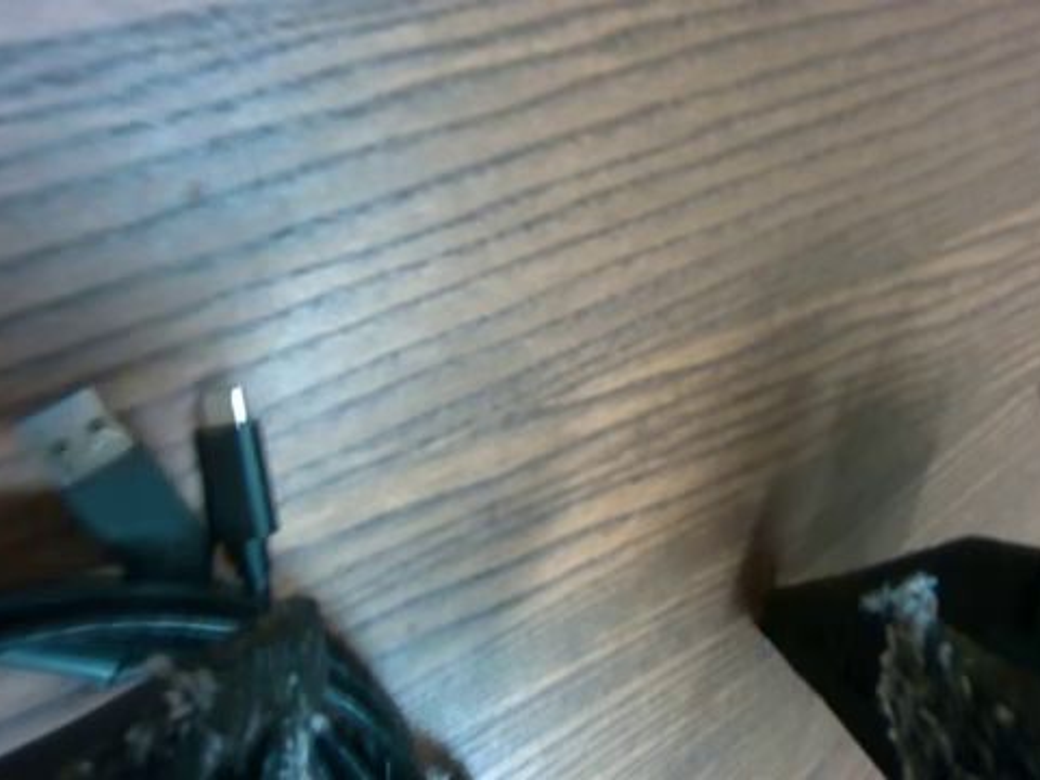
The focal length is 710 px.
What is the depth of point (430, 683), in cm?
16.7
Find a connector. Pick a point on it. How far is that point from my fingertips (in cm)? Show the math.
Where the fingertips would meet: at (611, 640), depth ≈ 9.5 cm
Connector: at (122, 497), depth ≈ 12.1 cm
Forward = object depth - fingertip depth = 12.1 - 9.5 = 2.6 cm
Right of the fingertips ≈ -8.5 cm
Down from the fingertips ≈ -1.5 cm
Total distance = √(forward² + right² + down²) = √(2.6² + (-8.5)² + (-1.5)²) = 9.0 cm
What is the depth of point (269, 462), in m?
0.143
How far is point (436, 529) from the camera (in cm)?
16.5
